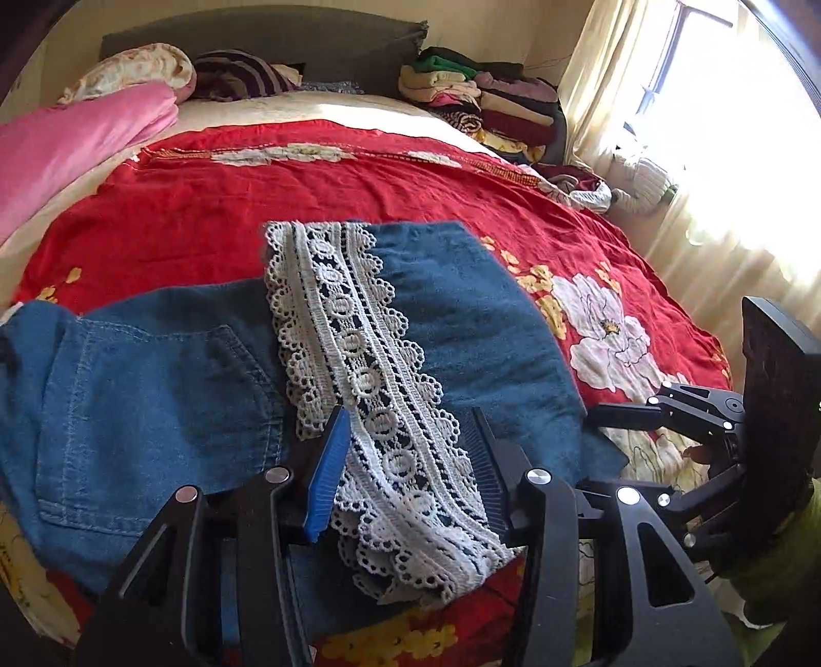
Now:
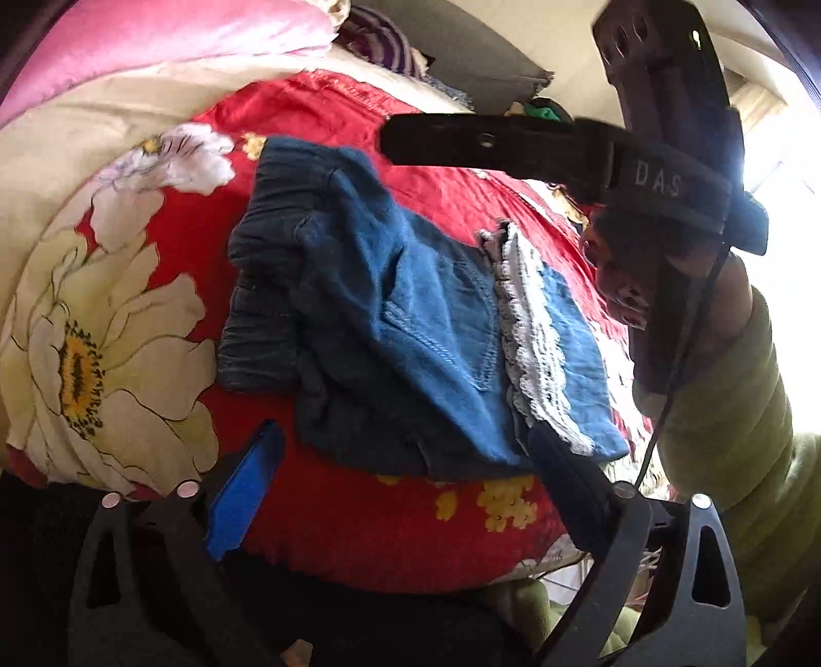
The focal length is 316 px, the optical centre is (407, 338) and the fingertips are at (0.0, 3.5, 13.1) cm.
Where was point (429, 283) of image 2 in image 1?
[140, 408]
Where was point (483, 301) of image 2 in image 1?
[247, 379]
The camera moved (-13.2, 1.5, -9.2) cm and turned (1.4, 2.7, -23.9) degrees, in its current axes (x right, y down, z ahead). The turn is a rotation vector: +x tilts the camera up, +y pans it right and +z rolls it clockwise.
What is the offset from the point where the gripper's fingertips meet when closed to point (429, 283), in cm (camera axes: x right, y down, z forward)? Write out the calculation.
Match in image 1: (140, 408)
Lens distortion: too large to triangulate
Estimated depth ≈ 17.2 cm
Right of the camera = (x - centre x) × depth / focal length = (429 - 407) × 17.2 / 316 = 1.2 cm
Down from the camera = (y - centre y) × depth / focal length = (283 - 338) × 17.2 / 316 = -3.0 cm
Offset = (right, down, depth) - fingertips = (1.2, -3.0, 17.2) - (0.0, 3.5, 13.1) = (1.2, -6.5, 4.1) cm
Between the fingers? no
